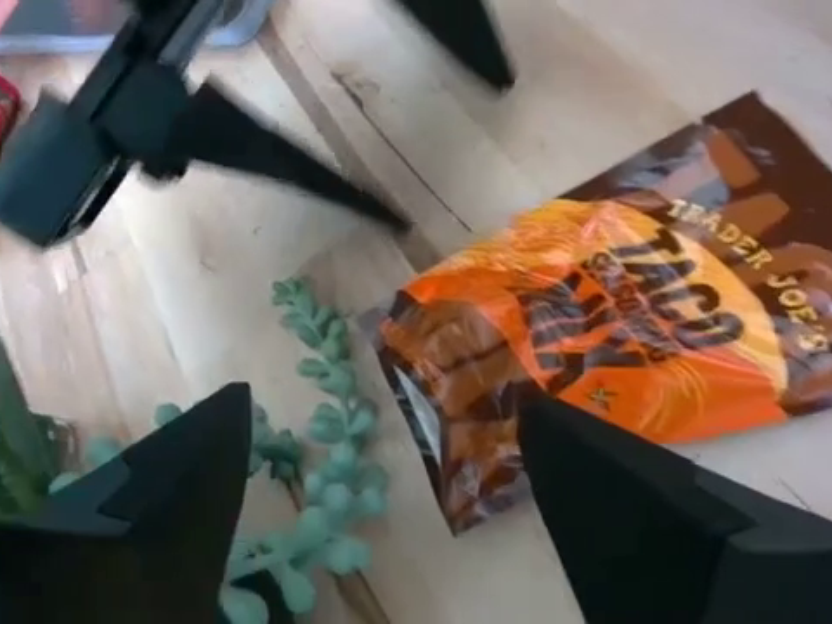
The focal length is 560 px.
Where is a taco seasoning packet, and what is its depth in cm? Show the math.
Position in the image: (671, 300)
Opposite edges: (588, 183), (696, 438)
Span in the image = √((696 − 588)² + (438 − 183)²) = 277 px
True span ≈ 7.5 cm
Depth = focal length × true span ÷ span in the image = 560 × 7.5 ÷ 277 = 15.2 cm
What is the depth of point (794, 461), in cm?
12.5
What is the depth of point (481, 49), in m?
0.163
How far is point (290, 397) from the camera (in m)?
0.183
